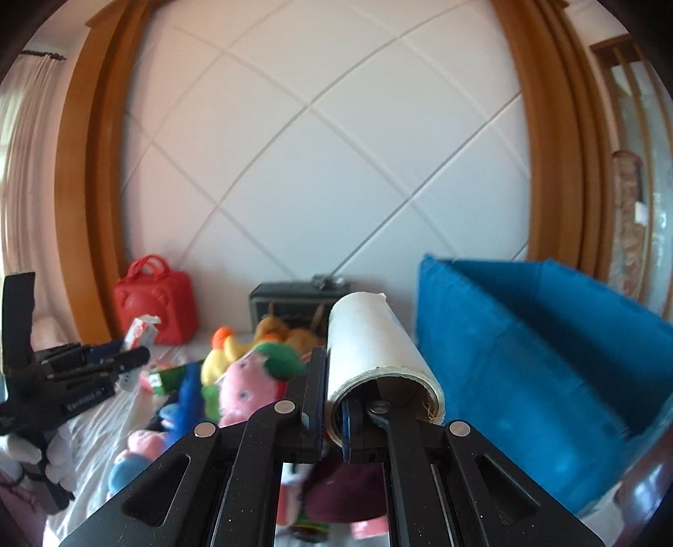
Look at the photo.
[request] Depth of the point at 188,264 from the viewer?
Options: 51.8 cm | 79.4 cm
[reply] 79.4 cm
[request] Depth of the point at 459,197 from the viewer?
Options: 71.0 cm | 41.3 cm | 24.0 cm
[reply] 71.0 cm
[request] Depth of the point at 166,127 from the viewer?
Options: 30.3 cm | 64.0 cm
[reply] 64.0 cm
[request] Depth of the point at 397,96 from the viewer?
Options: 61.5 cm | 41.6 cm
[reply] 61.5 cm
